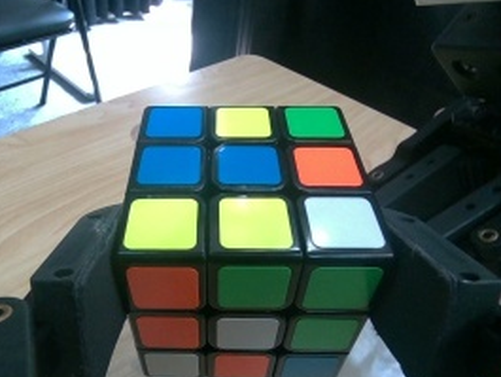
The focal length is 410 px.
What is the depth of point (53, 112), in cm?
149.1
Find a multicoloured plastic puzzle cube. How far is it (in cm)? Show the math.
Pixel: (254, 258)
Endpoints: (118, 243), (386, 243)
Apparent size = 386 - 118 = 268 px
Real size ≈ 4.9 cm
Distance = focal length · real size / apparent size = 410 · 4.9 / 268 = 7.5 cm
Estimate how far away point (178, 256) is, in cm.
7.3
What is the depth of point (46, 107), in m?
1.517
